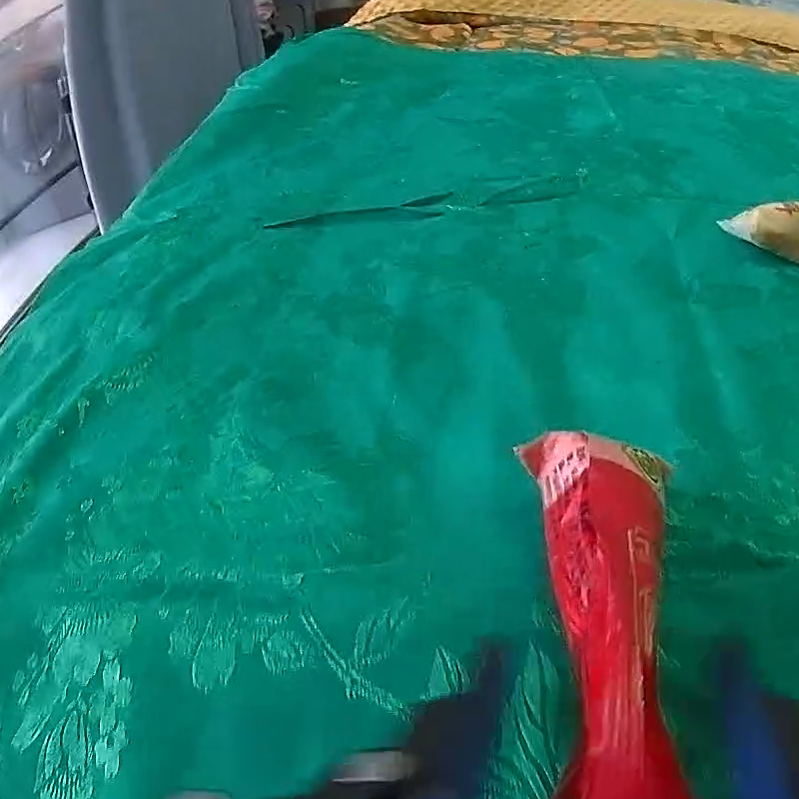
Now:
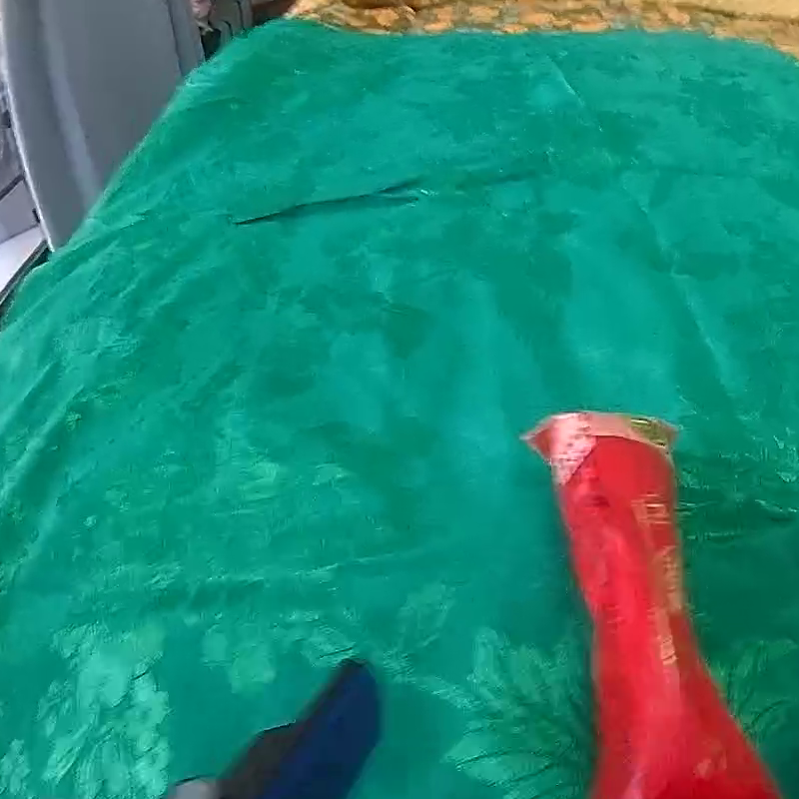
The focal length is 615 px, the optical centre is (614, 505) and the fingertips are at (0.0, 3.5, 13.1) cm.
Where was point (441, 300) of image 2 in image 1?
[450, 316]
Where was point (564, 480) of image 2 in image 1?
[552, 501]
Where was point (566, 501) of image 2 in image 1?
[551, 523]
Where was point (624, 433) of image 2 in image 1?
[620, 460]
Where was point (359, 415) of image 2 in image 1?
[351, 426]
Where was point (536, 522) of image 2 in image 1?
[516, 545]
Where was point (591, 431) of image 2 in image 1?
[587, 453]
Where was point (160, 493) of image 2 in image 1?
[153, 486]
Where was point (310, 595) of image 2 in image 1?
[277, 599]
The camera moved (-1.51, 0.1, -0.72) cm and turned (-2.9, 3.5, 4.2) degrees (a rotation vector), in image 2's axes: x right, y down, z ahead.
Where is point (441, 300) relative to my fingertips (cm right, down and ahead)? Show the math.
Same point in image 1: (450, 316)
Lens distortion: large, but it has little effect on this depth
Corrected for the turn = (450, 316) rotated by (2.9, -3.5, -4.2) degrees = (391, 292)
Disparity in x = 391 − 441 = -50 px
Pixels from centre = 391 − 614 = -223 px
Depth = (focal length × move right − pixels from centre × move ahead) / disparity = (615 × (-1.51) − (-223) × (-0.72)) / (-50) = (-928.65 − 160.56) / (-50) = -1089.21 / (-50) = 21.8 cm
Right of the camera ≈ -6.6 cm
Down from the camera ≈ -7.8 cm
From the fingertips = (right, down, depth) − fingertips = (-6.6, -7.8, 21.8) − (0.0, 3.5, 13.1) = (-6.6, -11.3, 8.7) cm
Between the fingers? no
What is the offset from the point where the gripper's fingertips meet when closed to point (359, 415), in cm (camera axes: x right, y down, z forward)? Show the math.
Same point in image 1: (351, 426)
Lens distortion: large, but it has little effect on this depth
Corrected for the turn = (351, 426) rotated by (2.9, -3.5, -4.2) degrees = (297, 413)
Disparity in x = 297 − 359 = -62 px
Pixels from centre = 297 − 614 = -317 px
Depth = (focal length × move right − pixels from centre × move ahead) / disparity = (615 × (-1.51) − (-317) × (-0.72)) / (-62) = (-928.65 − 228.24) / (-62) = -1156.89 / (-62) = 18.7 cm
Right of the camera ≈ -8.3 cm
Down from the camera ≈ -2.9 cm
From the fingertips = (right, down, depth) − fingertips = (-8.3, -2.9, 18.7) − (0.0, 3.5, 13.1) = (-8.3, -6.4, 5.6) cm
Between the fingers? no
